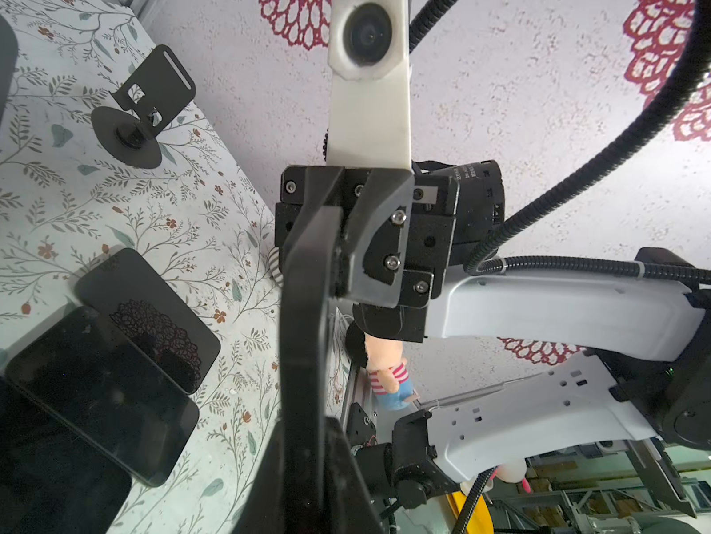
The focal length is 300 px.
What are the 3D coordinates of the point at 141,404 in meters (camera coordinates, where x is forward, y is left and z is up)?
(0.233, 0.185, -0.112)

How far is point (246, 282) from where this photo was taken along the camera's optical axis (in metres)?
0.424

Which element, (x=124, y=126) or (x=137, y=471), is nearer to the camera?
(x=137, y=471)

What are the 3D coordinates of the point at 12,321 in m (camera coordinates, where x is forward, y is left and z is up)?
(0.185, 0.255, -0.038)

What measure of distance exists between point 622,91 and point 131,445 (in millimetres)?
731

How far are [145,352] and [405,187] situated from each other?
0.877 feet

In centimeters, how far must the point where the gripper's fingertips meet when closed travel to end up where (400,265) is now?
9.0

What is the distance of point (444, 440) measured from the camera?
1.244ft

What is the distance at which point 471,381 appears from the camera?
0.758 m

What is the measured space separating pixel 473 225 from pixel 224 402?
11.70 inches

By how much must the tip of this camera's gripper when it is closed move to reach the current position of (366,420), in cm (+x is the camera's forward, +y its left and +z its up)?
(43.6, -3.1, -19.9)

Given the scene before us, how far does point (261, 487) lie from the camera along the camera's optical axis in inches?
2.28

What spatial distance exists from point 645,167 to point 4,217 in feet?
2.663

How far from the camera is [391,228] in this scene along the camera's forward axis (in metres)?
0.152

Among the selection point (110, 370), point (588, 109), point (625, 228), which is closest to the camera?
point (110, 370)

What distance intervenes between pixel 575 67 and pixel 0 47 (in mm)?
644

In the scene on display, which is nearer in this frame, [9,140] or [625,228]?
[9,140]

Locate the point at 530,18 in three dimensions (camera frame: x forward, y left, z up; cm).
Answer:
(47.2, -24.6, 33.3)

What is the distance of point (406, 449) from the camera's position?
0.401m

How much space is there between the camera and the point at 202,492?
0.259 m

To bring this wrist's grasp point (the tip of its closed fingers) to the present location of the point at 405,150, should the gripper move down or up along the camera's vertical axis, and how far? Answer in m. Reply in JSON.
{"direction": "up", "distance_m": 0.106}

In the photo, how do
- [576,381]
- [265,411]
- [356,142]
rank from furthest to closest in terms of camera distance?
[265,411] → [576,381] → [356,142]

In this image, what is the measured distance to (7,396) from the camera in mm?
163

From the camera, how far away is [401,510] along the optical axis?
0.524 m

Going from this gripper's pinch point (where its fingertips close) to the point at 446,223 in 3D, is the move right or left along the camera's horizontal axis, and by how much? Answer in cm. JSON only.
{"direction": "right", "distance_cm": 6.4}

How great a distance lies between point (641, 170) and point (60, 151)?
2.604ft
